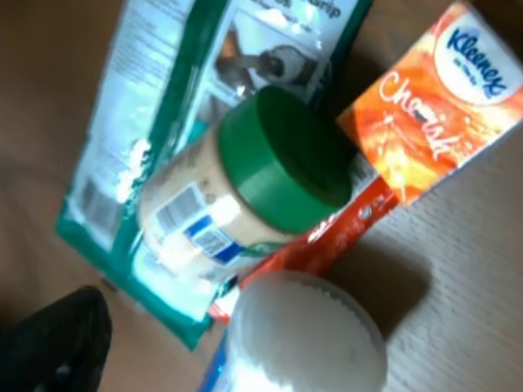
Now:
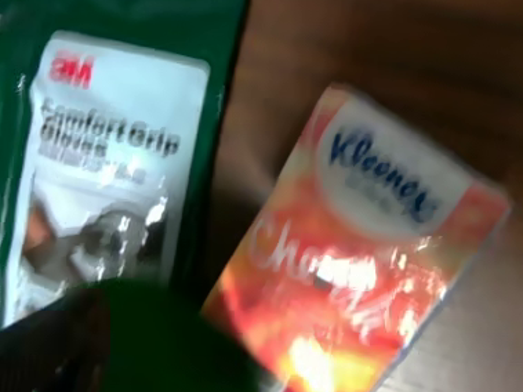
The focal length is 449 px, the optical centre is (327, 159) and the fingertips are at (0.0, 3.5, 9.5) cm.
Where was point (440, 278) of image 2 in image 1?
[491, 133]
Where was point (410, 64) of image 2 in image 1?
out of view
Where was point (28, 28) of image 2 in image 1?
out of view
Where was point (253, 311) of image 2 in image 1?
[372, 125]
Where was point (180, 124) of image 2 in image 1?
[344, 0]
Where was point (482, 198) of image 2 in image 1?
out of view
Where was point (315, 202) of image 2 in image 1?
[430, 68]
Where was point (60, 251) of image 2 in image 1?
[242, 64]
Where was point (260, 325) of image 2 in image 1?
[374, 134]
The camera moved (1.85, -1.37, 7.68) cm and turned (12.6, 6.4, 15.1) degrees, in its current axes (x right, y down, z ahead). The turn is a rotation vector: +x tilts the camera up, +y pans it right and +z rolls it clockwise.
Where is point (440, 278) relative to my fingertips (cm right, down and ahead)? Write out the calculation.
In image 1: (491, 133)
Lens distortion: small
Without the rotation = (491, 133) rotated by (-12.6, -6.4, -15.1) degrees = (438, 196)
Parallax in y = 196 - 278 = -82 px
Pixels from centre = 196 - 159 = 37 px
Depth = (focal length * move down - pixels from centre * move ahead) / parallax = (449 * (-1.37) - 37 * 7.68) / (-82) = (-615.13 - 284.16) / (-82) = -899.29 / (-82) = 11.0 cm
Right of the camera = (x - centre x) * depth / focal length = (440 - 327) * 11.0 / 449 = 2.8 cm
Down from the camera = (y - centre y) * depth / focal length = (278 - 159) * 11.0 / 449 = 2.9 cm
From the fingertips = (right, down, depth) - fingertips = (2.8, 2.9, 11.0) - (0.0, 3.5, 9.5) = (2.8, -0.6, 1.5) cm
Would the fingertips close on that exact spot? no
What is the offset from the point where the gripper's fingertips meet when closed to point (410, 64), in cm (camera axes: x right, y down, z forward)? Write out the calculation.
In image 1: out of view, so can't triangulate
Depth ≈ 13.2 cm
Right of the camera = (x - centre x) * depth / focal length = (410 - 327) * 13.2 / 449 = 2.4 cm
Down from the camera = (y - centre y) * depth / focal length = (64 - 159) * 13.2 / 449 = -2.8 cm
From the fingertips = (right, down, depth) - fingertips = (2.4, -2.8, 13.2) - (0.0, 3.5, 9.5) = (2.4, -6.3, 3.7) cm
Would the fingertips close on that exact spot? no
